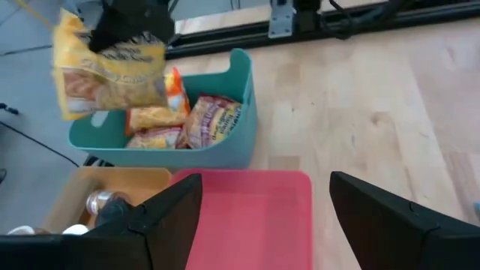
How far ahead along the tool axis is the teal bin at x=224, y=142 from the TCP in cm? ~16.6 cm
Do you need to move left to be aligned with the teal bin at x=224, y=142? Yes
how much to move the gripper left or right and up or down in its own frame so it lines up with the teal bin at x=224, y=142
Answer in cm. Left by 3.1 cm, then down by 4.6 cm
